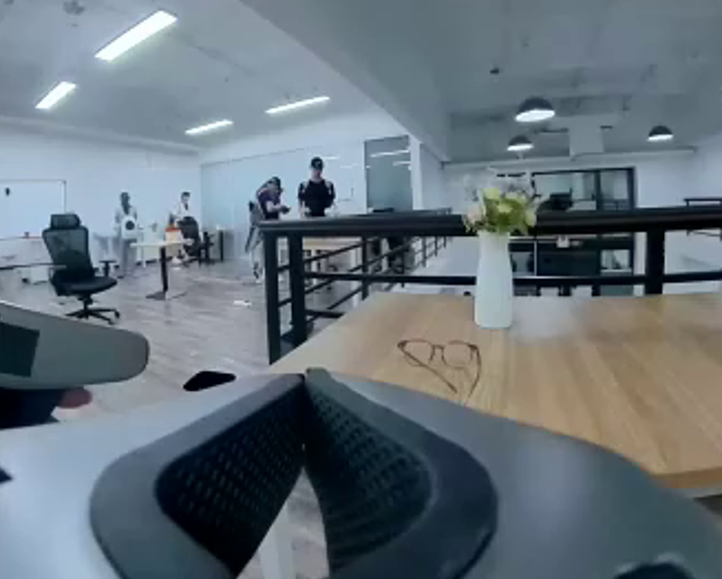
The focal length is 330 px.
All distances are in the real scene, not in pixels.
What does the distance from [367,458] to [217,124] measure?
6297mm

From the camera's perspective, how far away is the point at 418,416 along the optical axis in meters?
0.087

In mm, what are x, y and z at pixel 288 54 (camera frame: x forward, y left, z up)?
(3531, 878, 3014)

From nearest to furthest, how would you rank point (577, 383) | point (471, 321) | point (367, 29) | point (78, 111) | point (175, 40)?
1. point (577, 383)
2. point (471, 321)
3. point (367, 29)
4. point (175, 40)
5. point (78, 111)

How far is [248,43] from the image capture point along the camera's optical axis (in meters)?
3.171

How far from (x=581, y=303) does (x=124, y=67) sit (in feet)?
17.149

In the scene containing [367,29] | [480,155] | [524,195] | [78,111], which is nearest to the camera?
[524,195]

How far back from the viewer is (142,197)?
4.874 m

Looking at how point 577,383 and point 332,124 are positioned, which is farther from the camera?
point 332,124

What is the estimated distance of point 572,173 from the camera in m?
5.578

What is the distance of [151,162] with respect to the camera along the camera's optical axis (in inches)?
194.05

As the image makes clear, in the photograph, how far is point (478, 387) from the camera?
57.0 cm

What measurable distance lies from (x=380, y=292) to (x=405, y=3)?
330.7 cm

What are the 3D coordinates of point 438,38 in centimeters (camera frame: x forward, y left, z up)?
(332.7, -106.0, 295.7)

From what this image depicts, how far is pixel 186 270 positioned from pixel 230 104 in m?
2.950

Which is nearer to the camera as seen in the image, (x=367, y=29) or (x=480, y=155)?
(x=367, y=29)

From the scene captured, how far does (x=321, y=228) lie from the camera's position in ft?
4.488

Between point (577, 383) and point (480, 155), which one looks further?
point (480, 155)

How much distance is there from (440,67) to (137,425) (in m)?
5.086

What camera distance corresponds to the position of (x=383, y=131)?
5139 mm

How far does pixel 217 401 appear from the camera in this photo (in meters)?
0.090

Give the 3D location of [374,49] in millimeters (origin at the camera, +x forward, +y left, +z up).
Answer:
(2256, -168, 1903)

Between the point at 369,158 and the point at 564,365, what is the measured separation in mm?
5197
